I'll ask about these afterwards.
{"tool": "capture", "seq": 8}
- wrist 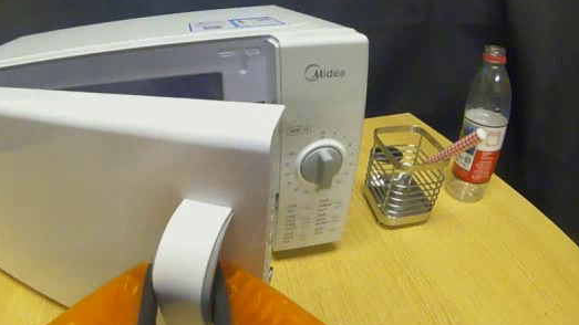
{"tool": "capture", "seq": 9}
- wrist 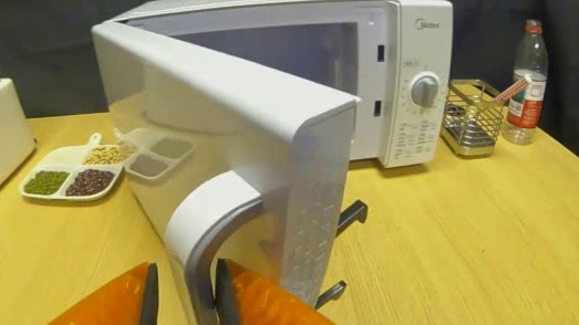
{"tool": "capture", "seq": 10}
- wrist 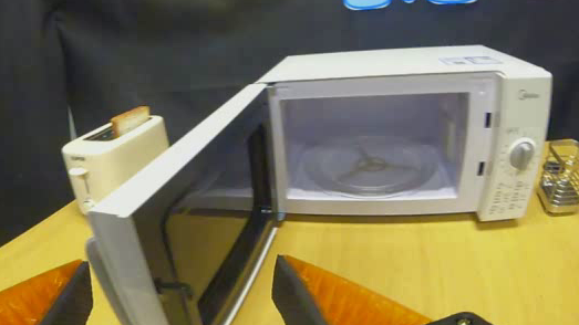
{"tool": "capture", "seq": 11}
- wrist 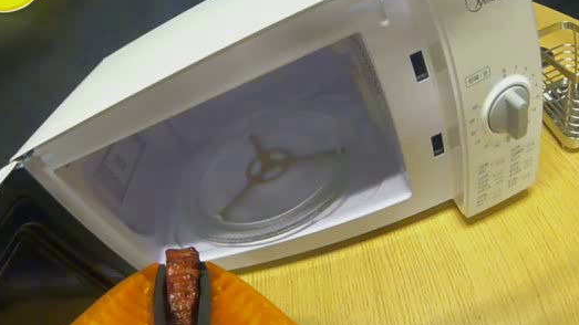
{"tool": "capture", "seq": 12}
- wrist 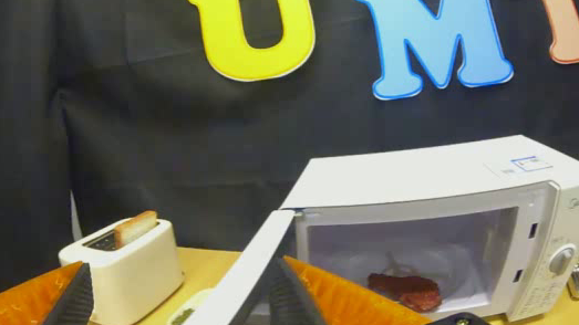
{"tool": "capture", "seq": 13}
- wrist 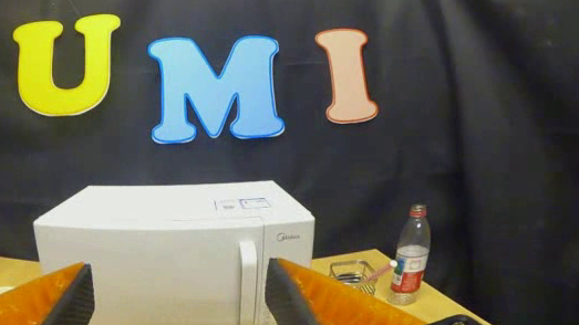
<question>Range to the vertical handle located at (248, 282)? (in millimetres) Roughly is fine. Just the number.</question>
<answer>464</answer>
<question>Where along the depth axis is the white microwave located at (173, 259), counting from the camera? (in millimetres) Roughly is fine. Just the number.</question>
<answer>440</answer>
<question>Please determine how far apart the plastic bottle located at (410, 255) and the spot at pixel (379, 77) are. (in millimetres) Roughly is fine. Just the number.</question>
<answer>596</answer>
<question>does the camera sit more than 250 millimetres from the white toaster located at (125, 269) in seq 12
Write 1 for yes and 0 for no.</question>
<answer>1</answer>
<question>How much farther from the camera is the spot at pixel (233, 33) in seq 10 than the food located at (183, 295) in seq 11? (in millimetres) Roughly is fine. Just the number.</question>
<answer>722</answer>
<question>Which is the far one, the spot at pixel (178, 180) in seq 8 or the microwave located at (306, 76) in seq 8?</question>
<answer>microwave located at (306, 76) in seq 8</answer>
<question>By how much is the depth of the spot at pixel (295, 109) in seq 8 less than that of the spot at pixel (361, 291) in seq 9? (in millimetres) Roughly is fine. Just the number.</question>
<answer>45</answer>
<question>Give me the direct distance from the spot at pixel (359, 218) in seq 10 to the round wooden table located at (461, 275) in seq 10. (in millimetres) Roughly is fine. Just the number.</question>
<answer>192</answer>
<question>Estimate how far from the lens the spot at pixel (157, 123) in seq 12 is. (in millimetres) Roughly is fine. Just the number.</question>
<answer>842</answer>
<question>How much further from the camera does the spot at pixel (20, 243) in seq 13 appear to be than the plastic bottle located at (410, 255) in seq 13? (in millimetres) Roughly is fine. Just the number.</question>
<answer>160</answer>
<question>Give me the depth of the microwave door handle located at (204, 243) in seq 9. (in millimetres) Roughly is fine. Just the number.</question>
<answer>118</answer>
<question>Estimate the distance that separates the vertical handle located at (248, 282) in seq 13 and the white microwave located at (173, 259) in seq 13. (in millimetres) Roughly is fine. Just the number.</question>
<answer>107</answer>
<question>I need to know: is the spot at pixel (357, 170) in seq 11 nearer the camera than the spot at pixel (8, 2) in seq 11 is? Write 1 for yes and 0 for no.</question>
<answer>1</answer>
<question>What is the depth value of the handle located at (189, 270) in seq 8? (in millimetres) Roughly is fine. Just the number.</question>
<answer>117</answer>
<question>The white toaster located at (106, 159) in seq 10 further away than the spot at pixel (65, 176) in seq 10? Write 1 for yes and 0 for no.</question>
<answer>0</answer>
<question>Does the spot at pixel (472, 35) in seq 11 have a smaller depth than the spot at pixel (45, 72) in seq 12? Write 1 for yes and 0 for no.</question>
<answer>1</answer>
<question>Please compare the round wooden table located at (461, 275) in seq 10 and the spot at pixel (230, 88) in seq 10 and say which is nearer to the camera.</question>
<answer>round wooden table located at (461, 275) in seq 10</answer>
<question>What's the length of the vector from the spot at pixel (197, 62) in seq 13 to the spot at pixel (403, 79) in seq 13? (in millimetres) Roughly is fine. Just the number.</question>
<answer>573</answer>
